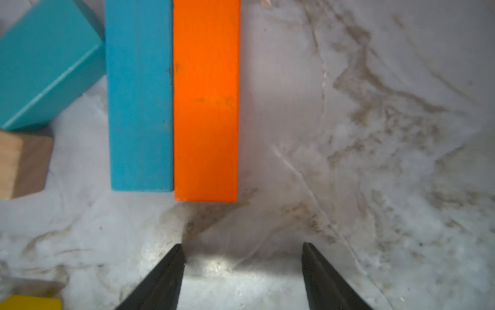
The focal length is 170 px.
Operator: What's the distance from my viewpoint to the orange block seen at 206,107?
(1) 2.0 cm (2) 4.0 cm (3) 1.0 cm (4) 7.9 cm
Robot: 4
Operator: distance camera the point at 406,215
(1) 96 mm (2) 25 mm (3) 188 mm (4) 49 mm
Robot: 1
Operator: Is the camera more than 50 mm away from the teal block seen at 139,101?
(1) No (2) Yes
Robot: 2
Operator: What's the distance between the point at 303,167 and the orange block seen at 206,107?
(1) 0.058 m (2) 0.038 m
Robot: 1
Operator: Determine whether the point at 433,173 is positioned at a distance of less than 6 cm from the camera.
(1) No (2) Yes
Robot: 1
